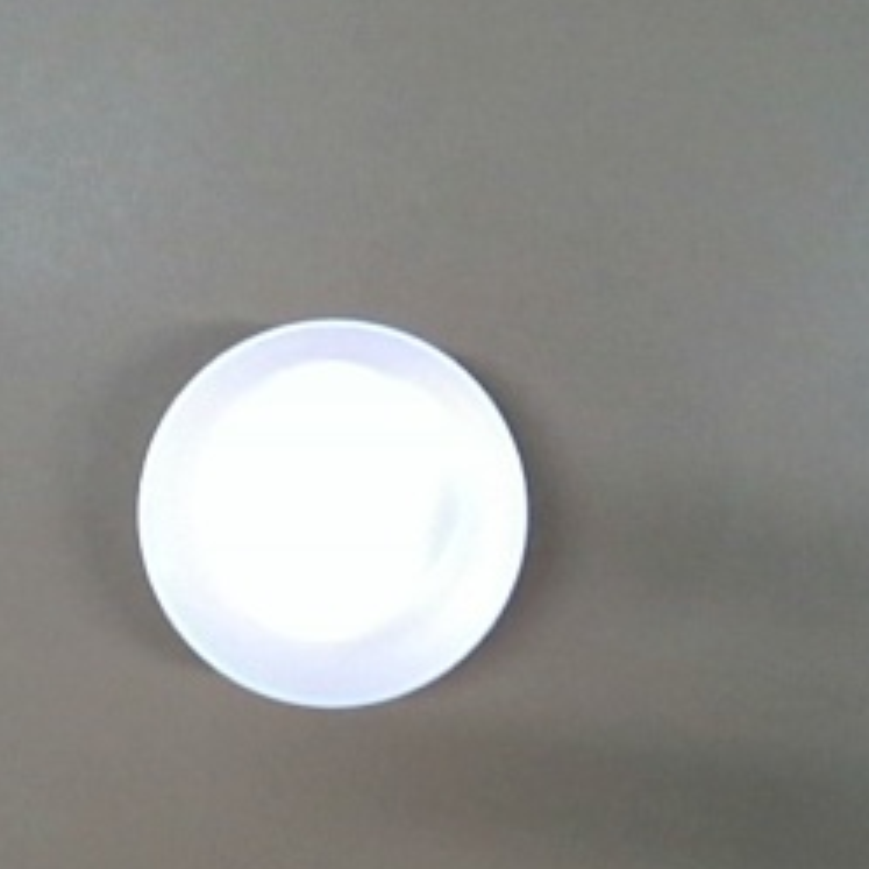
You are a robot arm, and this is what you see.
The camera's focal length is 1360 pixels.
(1) Could you tell me whether the white bowl would fit into a gap 30 centimetres wide?
Solution: Yes.
(2) How far is the white bowl from where the picture was taken?
Solution: 44.8 centimetres.
